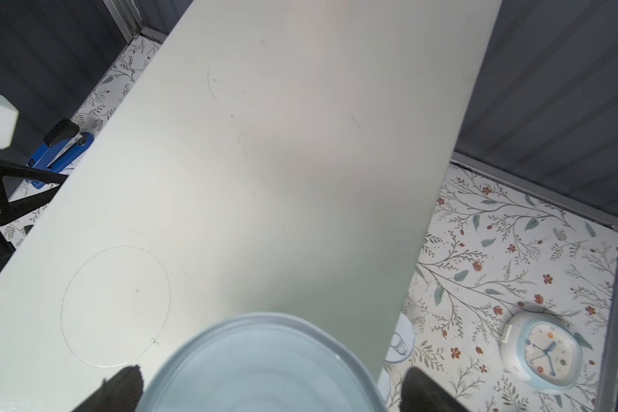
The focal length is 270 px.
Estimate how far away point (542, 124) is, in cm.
44.0
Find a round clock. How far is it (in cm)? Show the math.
Pixel: (542, 354)
Edges: (526, 383), (556, 318)
Apparent span = sqrt((556 - 526)**2 + (383 - 318)**2) = 72 px
Physical span ~ 10.9 cm
Distance = focal length * physical span / apparent span = 270 * 10.9 / 72 = 40.9 cm
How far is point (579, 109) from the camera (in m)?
0.396
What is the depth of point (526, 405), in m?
0.420
